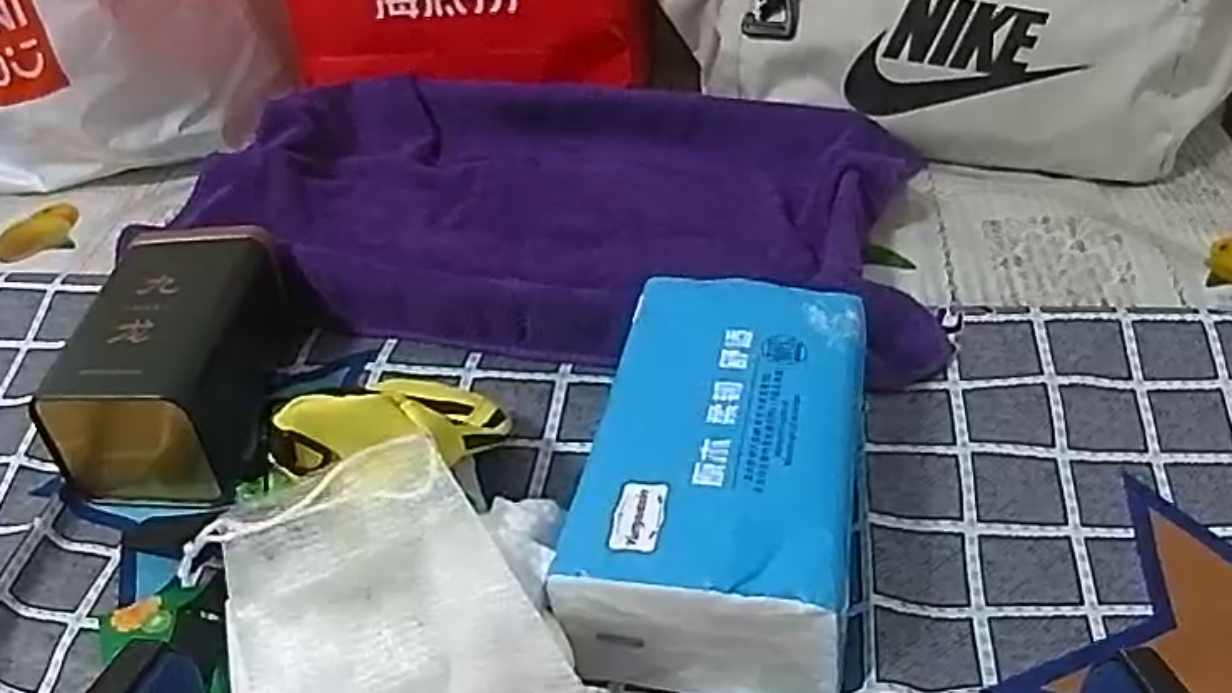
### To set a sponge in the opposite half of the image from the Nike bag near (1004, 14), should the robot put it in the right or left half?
Left.

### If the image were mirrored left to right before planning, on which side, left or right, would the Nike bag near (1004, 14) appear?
Left.

